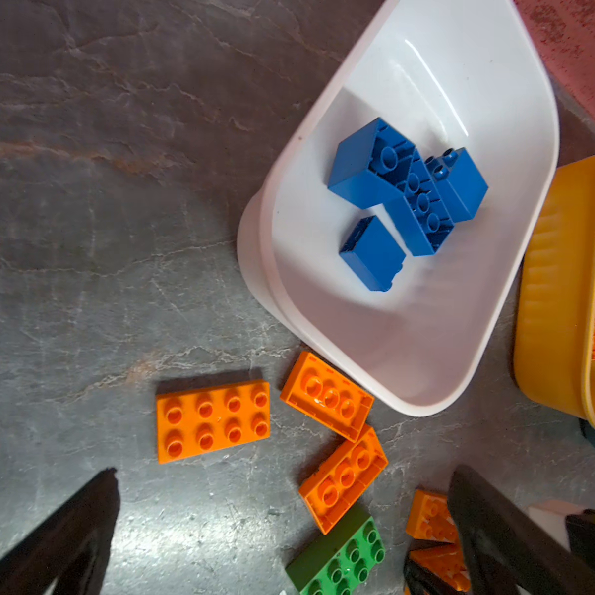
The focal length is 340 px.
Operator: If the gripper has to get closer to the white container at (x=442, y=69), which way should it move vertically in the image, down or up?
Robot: up
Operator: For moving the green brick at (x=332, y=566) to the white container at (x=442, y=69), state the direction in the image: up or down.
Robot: up
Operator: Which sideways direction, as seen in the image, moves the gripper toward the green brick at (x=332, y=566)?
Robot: right
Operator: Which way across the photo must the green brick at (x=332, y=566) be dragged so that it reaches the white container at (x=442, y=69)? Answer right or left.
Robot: right
